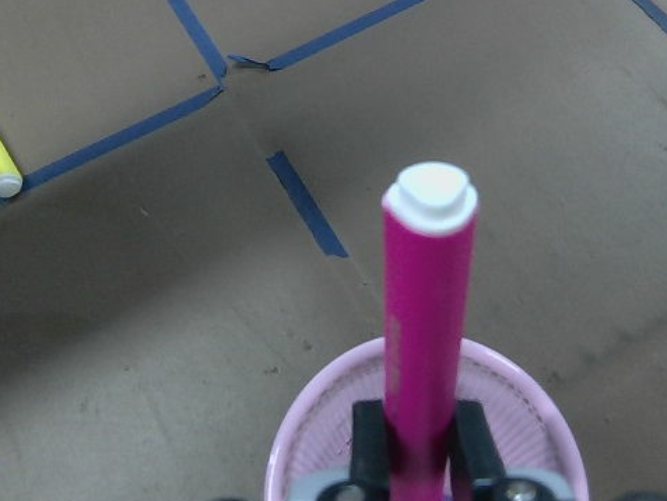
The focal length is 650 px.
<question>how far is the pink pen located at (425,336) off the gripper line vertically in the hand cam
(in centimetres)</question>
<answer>About 4.0 cm up.</answer>
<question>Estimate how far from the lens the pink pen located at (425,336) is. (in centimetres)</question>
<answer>Roughly 11.6 cm from the viewpoint.</answer>
